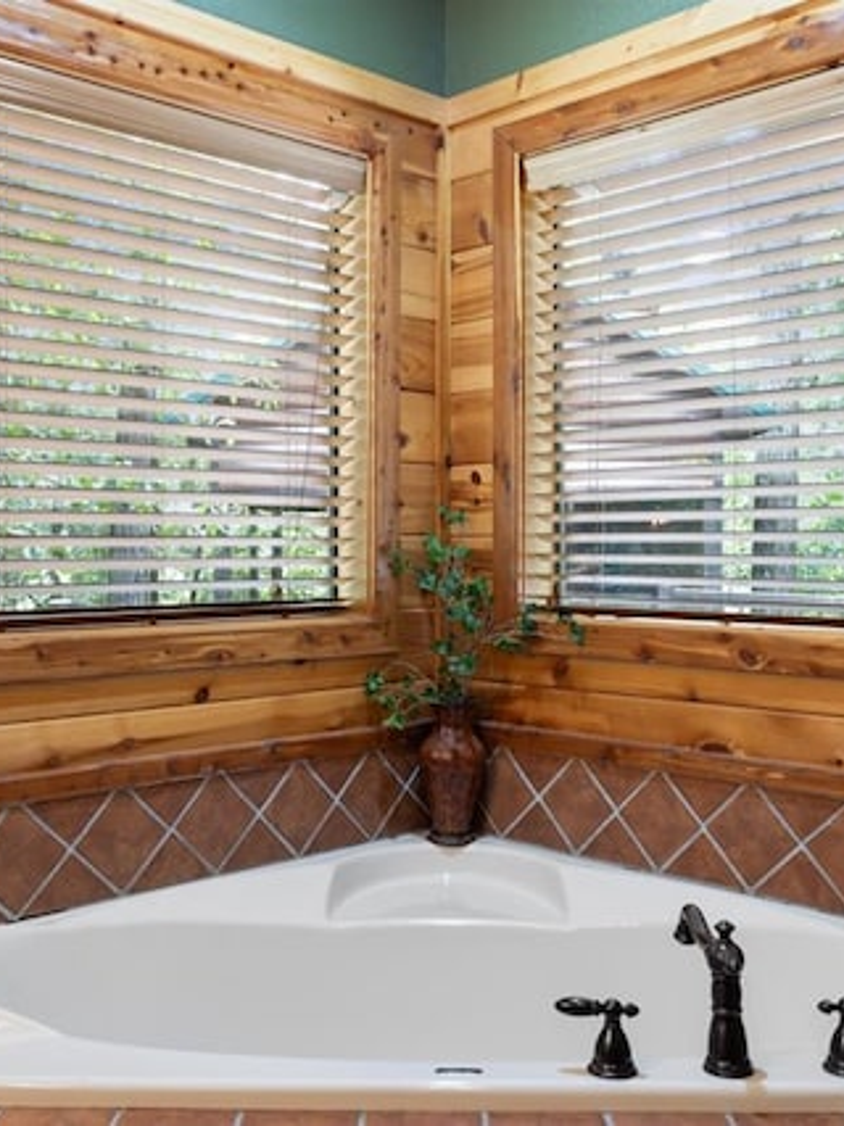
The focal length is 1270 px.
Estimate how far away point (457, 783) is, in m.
2.689
